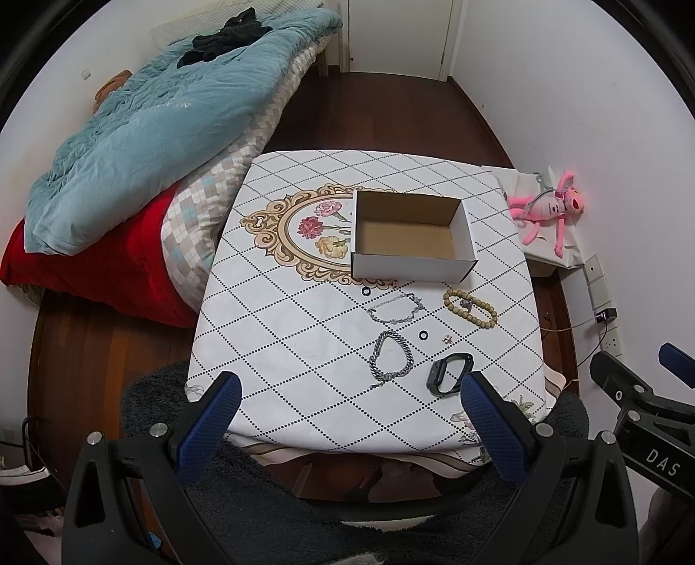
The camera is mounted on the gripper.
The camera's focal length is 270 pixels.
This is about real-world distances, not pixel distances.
point x=555, y=354 to point x=383, y=139 straight line - 1301 mm
distance between point x=392, y=507 and point x=488, y=137 - 1796 mm
distance between point x=486, y=247 and point x=177, y=131 - 649 mm
sensor-to-point x=177, y=131 distance - 383 mm
depth margin point x=488, y=137 over point x=555, y=354 - 498 mm
point x=486, y=247 distance from lens - 435 mm
nearer the camera, point x=383, y=139 or point x=279, y=377 - Point x=279, y=377
viewer distance to point x=392, y=507 - 307 mm
